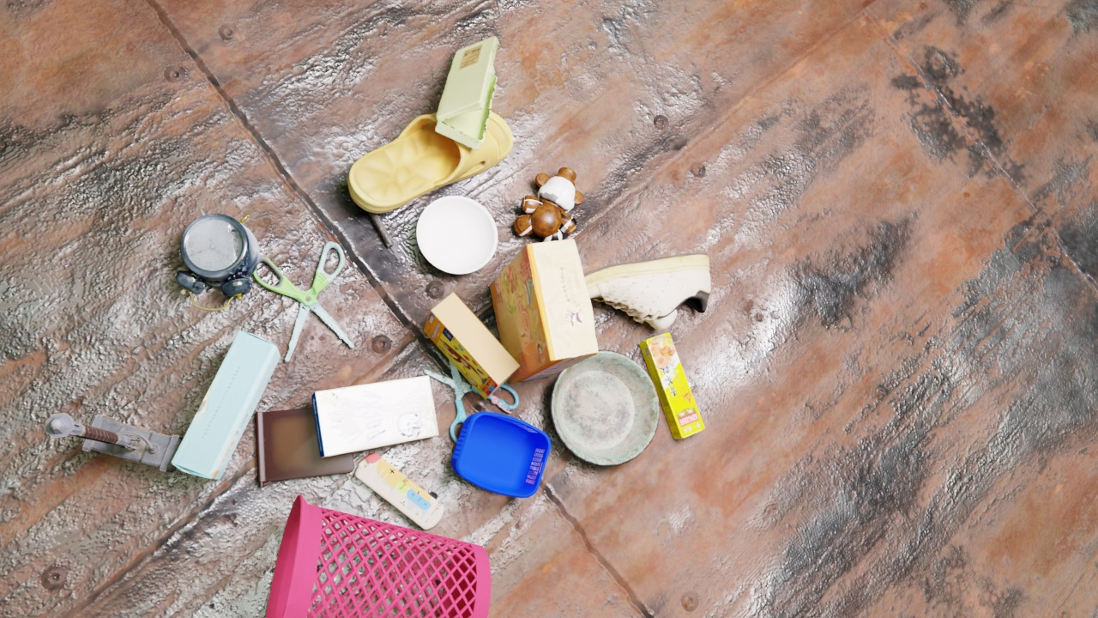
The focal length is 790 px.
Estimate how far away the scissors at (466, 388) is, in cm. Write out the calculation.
Edge pixels: (448, 430), (519, 401)
Physical size across the view ≈ 10.3 cm
Size in pixels = √((519 - 448)² + (430 - 401)²) = 77 px
Depth = focal length × physical size / size in pixels = 790 × 10.3 / 77 = 105.7 cm
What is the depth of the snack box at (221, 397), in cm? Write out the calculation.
Edge pixels: (262, 338), (191, 474)
Physical size across the view ≈ 18.4 cm
Size in pixels = √((262 - 191)² + (474 - 338)²) = 153 px
Depth = focal length × physical size / size in pixels = 790 × 18.4 / 153 = 95.0 cm
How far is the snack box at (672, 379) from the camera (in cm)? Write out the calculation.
Edge pixels: (653, 336), (690, 436)
Physical size across the view ≈ 15.2 cm
Size in pixels = √((690 - 653)² + (436 - 336)²) = 107 px
Depth = focal length × physical size / size in pixels = 790 × 15.2 / 107 = 112.2 cm
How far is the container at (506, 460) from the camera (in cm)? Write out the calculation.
Edge pixels: (457, 440), (544, 468)
Physical size across the view ≈ 12.0 cm
Size in pixels = √((544 - 457)² + (468 - 440)²) = 91 px
Depth = focal length × physical size / size in pixels = 790 × 12.0 / 91 = 104.2 cm
